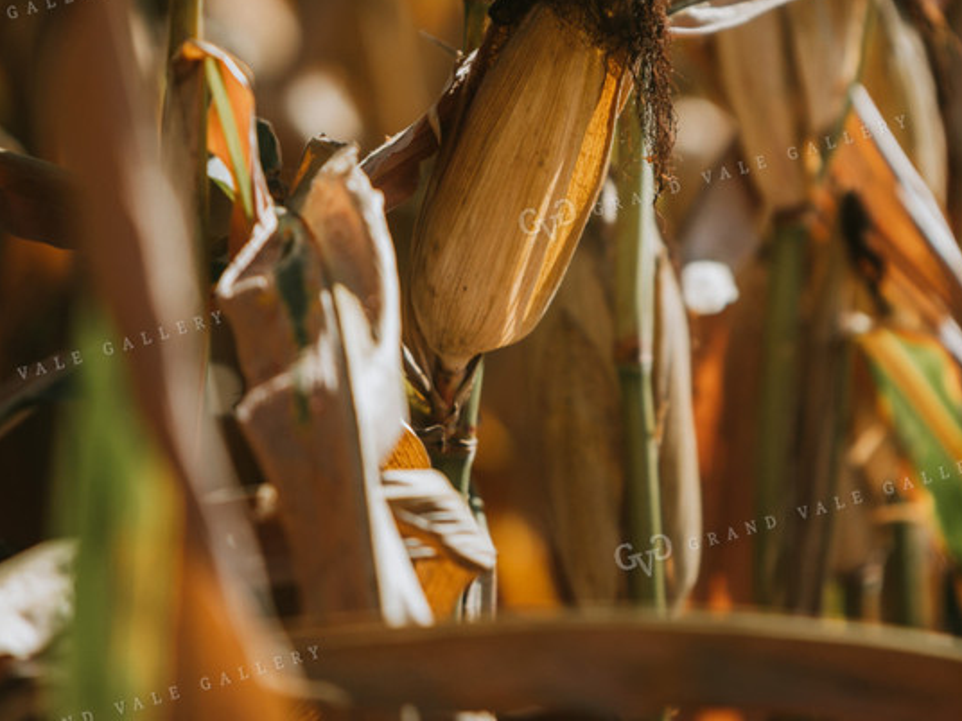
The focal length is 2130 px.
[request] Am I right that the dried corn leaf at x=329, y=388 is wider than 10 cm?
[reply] nope
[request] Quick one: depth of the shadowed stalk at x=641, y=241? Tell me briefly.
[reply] 103.7 cm or so.
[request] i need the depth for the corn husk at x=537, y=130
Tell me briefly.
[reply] Maybe 91.6 cm.
